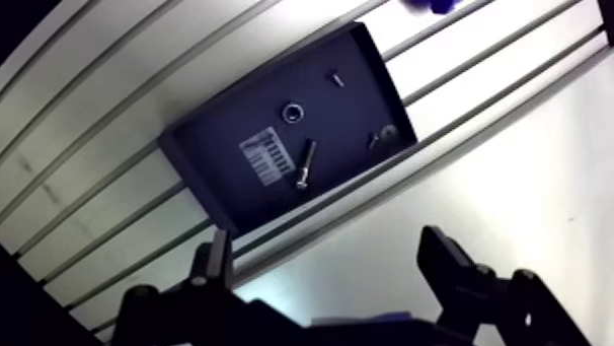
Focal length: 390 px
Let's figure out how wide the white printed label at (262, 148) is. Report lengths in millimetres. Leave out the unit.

37

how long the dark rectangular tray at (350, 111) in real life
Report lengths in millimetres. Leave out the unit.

210

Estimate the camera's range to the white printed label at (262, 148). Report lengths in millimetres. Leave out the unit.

369

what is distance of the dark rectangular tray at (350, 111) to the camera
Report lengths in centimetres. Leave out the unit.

35.3

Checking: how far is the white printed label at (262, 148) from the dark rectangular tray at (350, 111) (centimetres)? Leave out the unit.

9.0

